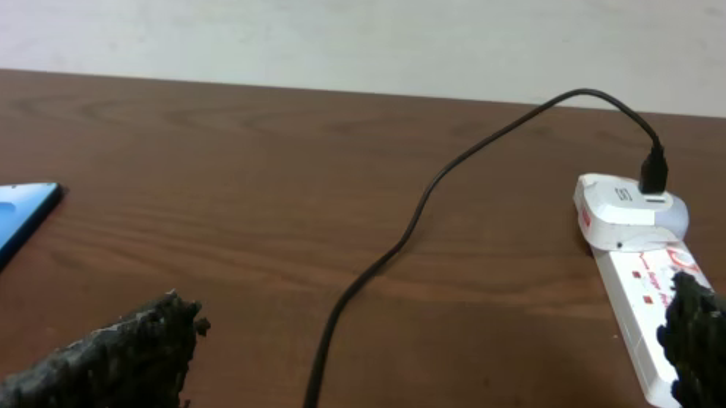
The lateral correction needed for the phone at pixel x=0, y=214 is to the left.
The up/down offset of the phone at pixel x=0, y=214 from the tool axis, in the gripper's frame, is 119 mm down.
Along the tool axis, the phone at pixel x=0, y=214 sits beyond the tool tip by 246 mm.
